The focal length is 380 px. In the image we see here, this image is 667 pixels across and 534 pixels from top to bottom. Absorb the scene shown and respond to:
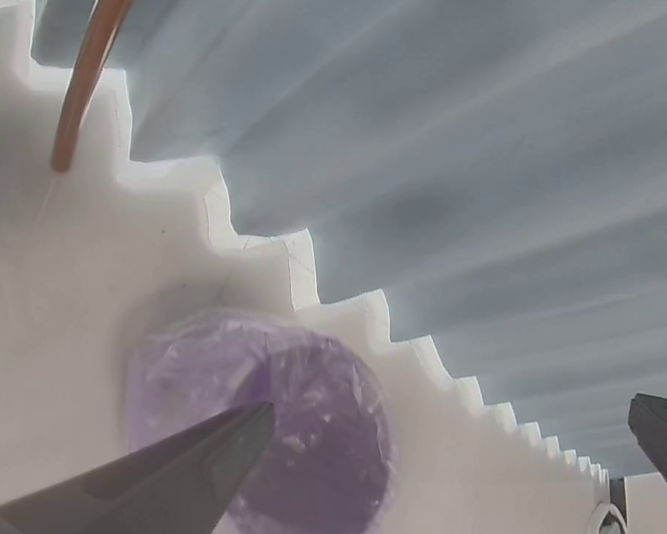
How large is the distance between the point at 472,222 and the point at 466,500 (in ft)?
2.449

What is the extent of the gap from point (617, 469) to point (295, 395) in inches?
76.65

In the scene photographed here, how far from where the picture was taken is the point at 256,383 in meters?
0.347

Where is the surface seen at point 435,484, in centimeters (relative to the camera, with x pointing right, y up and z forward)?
(20.1, -49.1, 78.7)

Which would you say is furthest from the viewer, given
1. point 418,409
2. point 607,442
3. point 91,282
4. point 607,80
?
point 607,442

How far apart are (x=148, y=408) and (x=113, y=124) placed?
1.359 ft

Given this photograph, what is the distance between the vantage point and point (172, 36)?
41.3 cm

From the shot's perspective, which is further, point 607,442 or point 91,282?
point 607,442

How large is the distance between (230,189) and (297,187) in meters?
0.158

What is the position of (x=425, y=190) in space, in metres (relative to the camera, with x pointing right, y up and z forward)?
(0.128, 0.108, 0.525)

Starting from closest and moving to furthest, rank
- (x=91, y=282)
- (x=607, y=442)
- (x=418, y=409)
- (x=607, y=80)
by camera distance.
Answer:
(x=607, y=80), (x=91, y=282), (x=418, y=409), (x=607, y=442)

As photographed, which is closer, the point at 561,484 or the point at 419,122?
the point at 419,122

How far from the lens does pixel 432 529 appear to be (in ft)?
2.414

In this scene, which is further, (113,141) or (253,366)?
(113,141)

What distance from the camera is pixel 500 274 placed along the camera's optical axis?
619mm

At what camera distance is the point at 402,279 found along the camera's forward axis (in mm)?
577

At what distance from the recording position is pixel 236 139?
1.843 feet

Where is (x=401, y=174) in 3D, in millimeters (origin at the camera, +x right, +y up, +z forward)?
(91, 128, 515)

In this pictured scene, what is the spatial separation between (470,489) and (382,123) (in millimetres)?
901

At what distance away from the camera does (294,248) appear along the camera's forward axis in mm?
723

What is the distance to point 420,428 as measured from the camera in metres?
0.816

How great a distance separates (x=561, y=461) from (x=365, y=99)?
153.5 centimetres

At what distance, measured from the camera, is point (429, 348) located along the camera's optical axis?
0.915 meters
